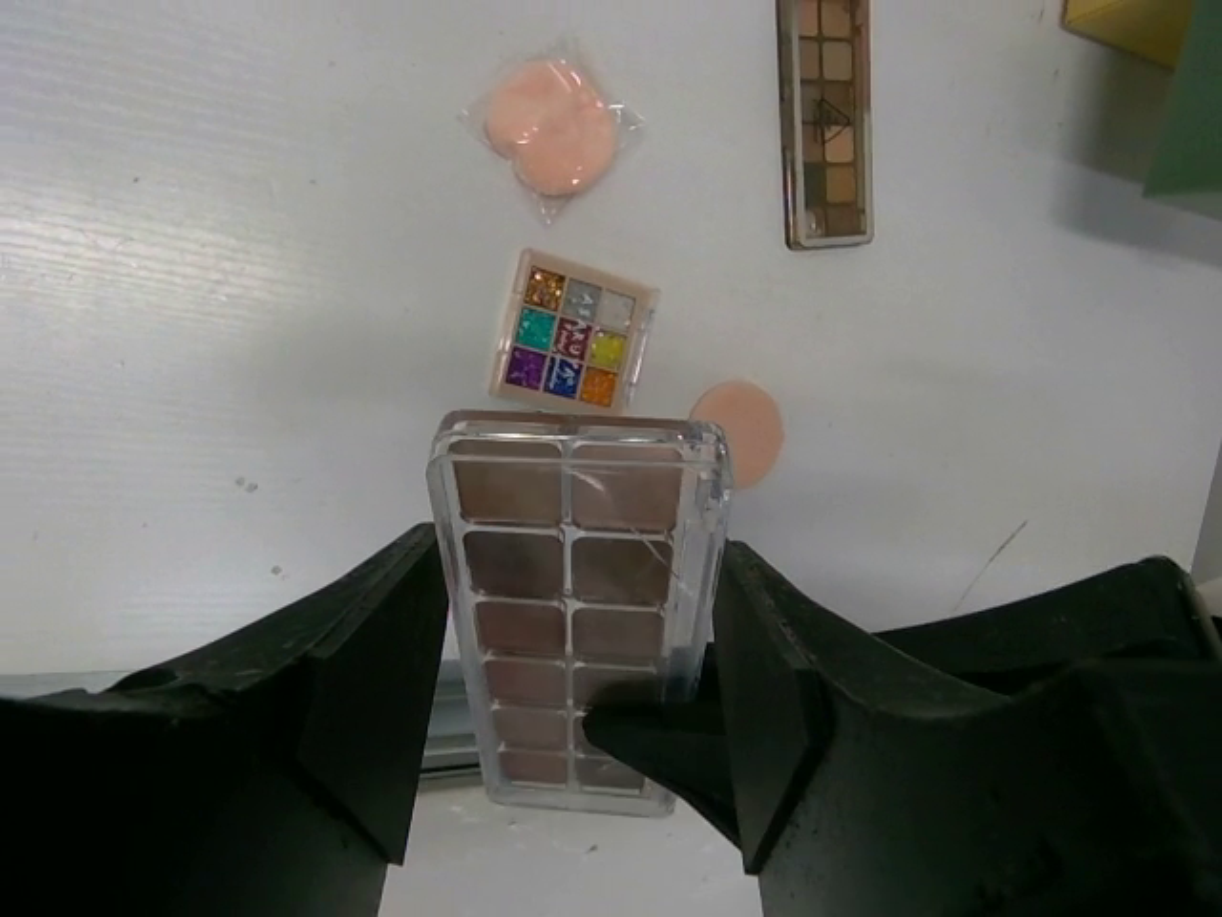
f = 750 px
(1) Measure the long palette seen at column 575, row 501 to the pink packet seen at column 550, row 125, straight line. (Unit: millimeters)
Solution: Estimated: 258 mm.
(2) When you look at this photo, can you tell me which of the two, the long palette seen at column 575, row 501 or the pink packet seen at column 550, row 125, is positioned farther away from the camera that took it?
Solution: The pink packet sits farther back.
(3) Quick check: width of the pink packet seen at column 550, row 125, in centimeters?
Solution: That'd be about 6.5 cm.
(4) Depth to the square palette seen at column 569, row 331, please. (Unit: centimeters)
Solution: Around 36.3 cm.
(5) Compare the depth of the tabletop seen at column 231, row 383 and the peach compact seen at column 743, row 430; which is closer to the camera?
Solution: The tabletop, by the look of it.
